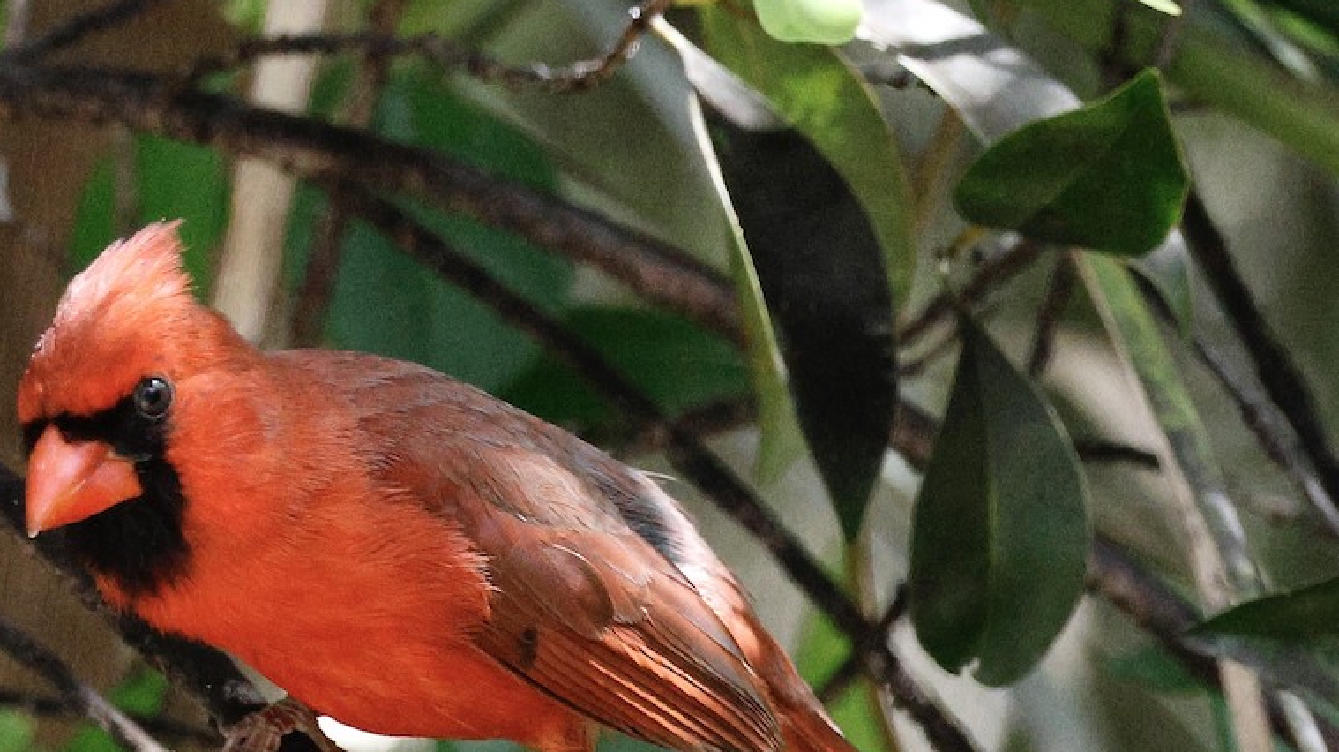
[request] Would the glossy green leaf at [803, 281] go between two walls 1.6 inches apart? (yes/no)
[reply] yes
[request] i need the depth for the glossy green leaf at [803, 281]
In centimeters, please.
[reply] 62 centimeters from the camera.
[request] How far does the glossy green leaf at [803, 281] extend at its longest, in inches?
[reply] I'd put the glossy green leaf at [803, 281] at 4 inches.
